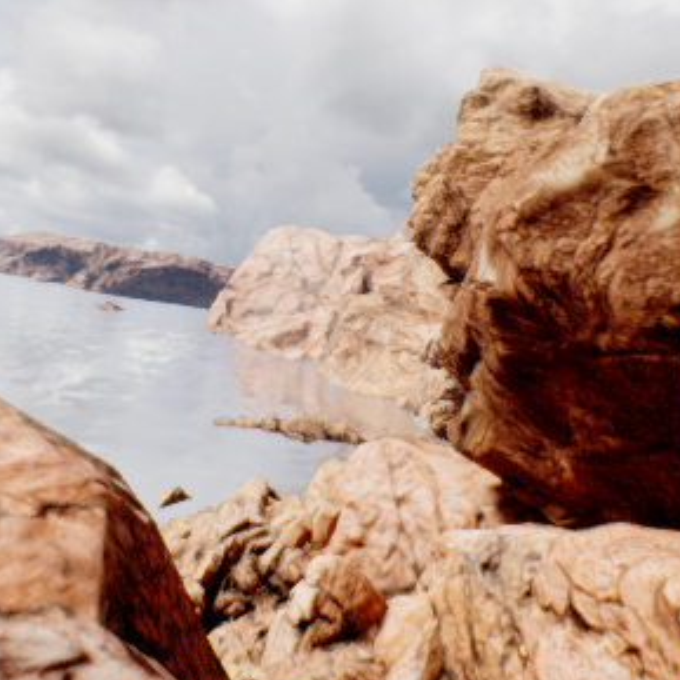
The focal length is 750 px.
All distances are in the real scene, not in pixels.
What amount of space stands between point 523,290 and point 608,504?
8713mm

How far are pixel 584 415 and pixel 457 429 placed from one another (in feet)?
23.1

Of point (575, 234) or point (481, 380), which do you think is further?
point (481, 380)

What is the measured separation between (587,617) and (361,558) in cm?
1731

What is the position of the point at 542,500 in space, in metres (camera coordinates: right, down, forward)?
(7.64, 5.99, 31.19)

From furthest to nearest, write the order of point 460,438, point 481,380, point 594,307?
point 460,438 > point 481,380 > point 594,307

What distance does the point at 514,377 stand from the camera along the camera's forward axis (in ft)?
93.6

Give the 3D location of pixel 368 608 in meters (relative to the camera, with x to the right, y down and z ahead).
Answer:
(1.04, 11.84, 35.82)

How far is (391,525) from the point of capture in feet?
131

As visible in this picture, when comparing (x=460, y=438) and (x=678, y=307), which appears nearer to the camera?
(x=678, y=307)

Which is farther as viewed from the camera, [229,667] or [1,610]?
[229,667]

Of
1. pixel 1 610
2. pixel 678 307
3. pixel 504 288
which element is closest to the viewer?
pixel 1 610

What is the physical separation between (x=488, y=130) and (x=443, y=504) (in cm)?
4623

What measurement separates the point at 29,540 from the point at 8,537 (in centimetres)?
31

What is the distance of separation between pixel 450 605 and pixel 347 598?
4.91 m

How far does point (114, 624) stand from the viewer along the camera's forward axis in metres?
11.0

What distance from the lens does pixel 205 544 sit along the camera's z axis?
42729mm

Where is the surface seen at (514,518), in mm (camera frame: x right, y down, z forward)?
(7484, 7692, 35628)

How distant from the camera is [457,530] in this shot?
34998 mm

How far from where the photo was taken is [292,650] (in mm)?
34129

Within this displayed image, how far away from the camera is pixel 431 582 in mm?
34625

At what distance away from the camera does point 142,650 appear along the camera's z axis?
11373mm

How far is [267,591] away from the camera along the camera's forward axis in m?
40.7
